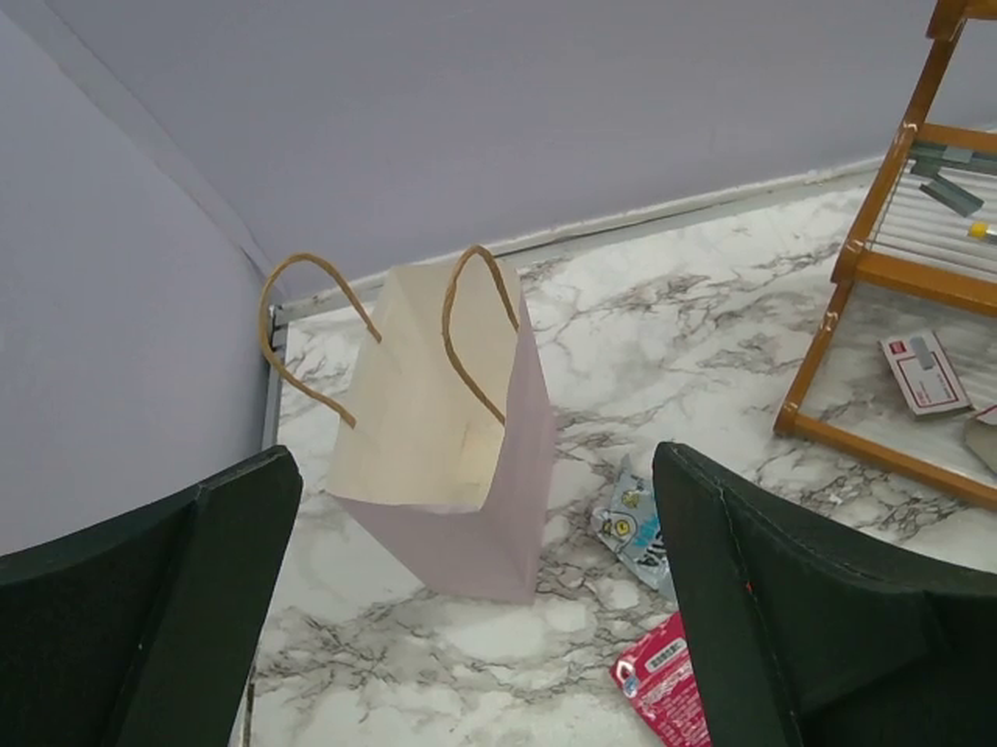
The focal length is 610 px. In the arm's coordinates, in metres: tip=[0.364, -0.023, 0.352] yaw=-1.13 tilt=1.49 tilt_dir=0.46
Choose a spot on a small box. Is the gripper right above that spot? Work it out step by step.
Small box: pixel (932, 389)
Spot straight below the gripper: (592, 681)
Gap right in the picture ≈ 0.273 m
Gap up in the picture ≈ 0.180 m
Picture right, in the arm's axes = (cos(yaw), sin(yaw)) = (cos(-1.13), sin(-1.13)) = (0.427, -0.904)
Picture up, in the arm's axes = (-sin(yaw), cos(yaw)) = (0.904, 0.427)
Move = gap right * picture right + gap up * picture up = 0.273 * (0.427, -0.904) + 0.180 * (0.904, 0.427) = (0.279, -0.170) m
Goal = tip + move = (0.364, -0.023) + (0.279, -0.170) = (0.643, -0.193) m
Distance to move = sqrt(0.279^2 + (-0.170)^2) = 0.327 m
Lined up (within 0.02 m)? 0.327 >= 0.02, so no
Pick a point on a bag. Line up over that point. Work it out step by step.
Bag: pixel (441, 466)
Spot straight below the gripper: (592, 681)
Gap right in the picture ≈ -0.108 m
Gap up in the picture ≈ 0.165 m
Picture right, in the arm's axes = (cos(yaw), sin(yaw)) = (cos(-1.13), sin(-1.13)) = (0.427, -0.904)
Picture up, in the arm's axes = (-sin(yaw), cos(yaw)) = (0.904, 0.427)
Move = gap right * picture right + gap up * picture up = -0.108 * (0.427, -0.904) + 0.165 * (0.904, 0.427) = (0.103, 0.168) m
Goal = tip + move = (0.364, -0.023) + (0.103, 0.168) = (0.467, 0.145) m
Distance to move = sqrt(0.103^2 + 0.168^2) = 0.197 m
Lined up before the move (within 0.02 m)? 0.197 >= 0.02, so no
